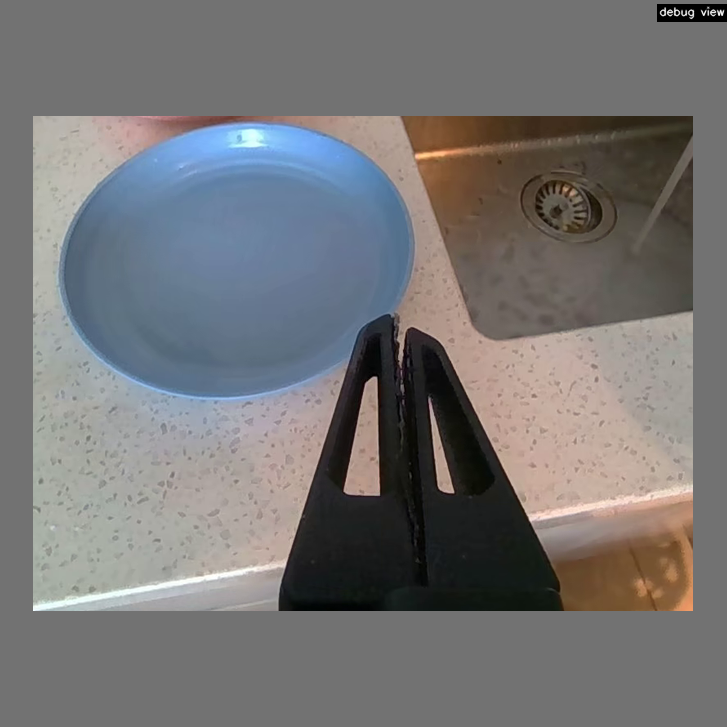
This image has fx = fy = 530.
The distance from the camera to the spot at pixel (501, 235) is 24.6 in.
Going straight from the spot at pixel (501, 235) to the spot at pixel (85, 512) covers 20.7 in.
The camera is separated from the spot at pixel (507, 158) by 27.0 in.
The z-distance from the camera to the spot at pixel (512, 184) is 26.2 in.
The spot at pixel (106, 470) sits 10.1 in from the camera.
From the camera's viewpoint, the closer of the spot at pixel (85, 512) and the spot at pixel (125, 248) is the spot at pixel (85, 512).
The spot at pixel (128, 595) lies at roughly 9.2 in from the camera.
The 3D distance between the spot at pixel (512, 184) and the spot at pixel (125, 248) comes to 19.9 in.
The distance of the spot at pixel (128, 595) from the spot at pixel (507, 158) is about 25.7 in.
